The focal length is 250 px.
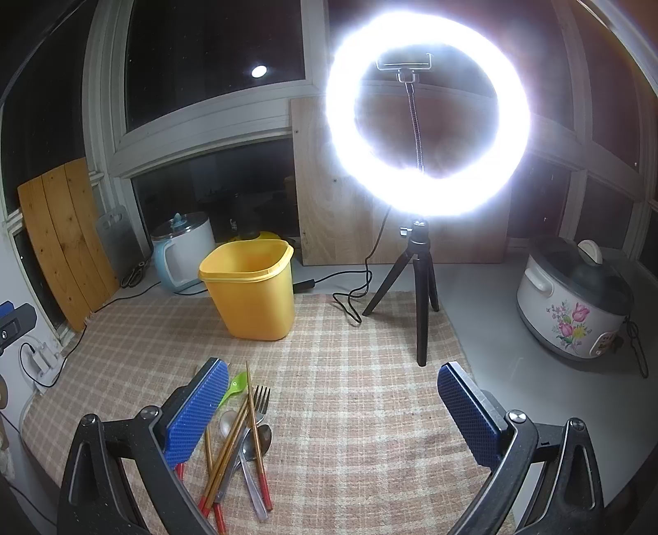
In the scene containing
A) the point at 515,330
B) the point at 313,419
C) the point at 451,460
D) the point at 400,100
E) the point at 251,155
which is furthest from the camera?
the point at 251,155

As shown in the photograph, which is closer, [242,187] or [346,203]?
[346,203]

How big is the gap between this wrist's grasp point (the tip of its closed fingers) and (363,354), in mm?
268

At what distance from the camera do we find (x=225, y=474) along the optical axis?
0.718ft

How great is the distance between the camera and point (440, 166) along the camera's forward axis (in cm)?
49.7

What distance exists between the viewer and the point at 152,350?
0.395 meters

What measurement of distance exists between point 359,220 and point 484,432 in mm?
546

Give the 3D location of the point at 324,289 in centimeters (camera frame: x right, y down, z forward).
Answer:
(-1.4, 0.8, 53.8)

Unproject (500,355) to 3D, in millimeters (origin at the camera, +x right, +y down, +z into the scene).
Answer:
(284, 118, 345)

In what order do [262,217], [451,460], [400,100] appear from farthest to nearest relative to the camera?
[262,217] → [400,100] → [451,460]

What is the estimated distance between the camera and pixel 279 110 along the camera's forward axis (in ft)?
1.556

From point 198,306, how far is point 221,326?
10.7 centimetres

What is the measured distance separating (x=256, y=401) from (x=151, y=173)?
75.8cm

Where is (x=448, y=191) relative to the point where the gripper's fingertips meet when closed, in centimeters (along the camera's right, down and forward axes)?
(13.3, -14.5, 12.5)

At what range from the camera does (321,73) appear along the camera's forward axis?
0.428m

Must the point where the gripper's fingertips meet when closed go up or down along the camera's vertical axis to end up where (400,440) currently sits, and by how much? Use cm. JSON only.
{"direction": "down", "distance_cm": 15.2}

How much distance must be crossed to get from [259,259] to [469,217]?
1.637ft

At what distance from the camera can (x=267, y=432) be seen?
27.1 cm

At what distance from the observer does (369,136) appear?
0.481 meters

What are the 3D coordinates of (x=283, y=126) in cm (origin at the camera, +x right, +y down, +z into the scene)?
(-11.1, -37.0, 49.7)

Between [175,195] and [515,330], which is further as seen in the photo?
[175,195]

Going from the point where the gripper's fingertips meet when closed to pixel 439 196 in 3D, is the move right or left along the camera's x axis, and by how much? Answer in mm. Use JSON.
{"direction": "right", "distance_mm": 125}

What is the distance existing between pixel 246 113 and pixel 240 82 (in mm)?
101

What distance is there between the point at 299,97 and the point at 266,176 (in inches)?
9.43

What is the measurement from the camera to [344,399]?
1.043ft

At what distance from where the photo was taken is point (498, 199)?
1.694 ft

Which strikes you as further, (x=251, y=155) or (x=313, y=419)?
(x=251, y=155)
